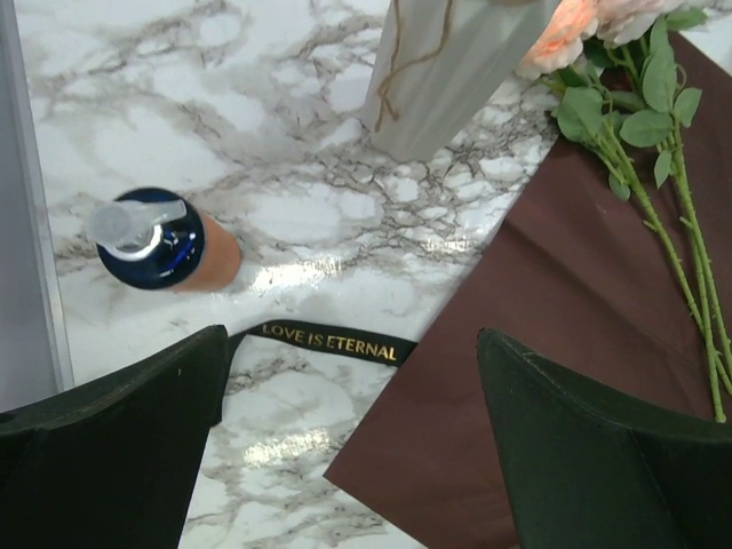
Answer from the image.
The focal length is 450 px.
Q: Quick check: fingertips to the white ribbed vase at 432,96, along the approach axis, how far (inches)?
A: 7
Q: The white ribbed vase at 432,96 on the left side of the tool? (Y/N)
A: N
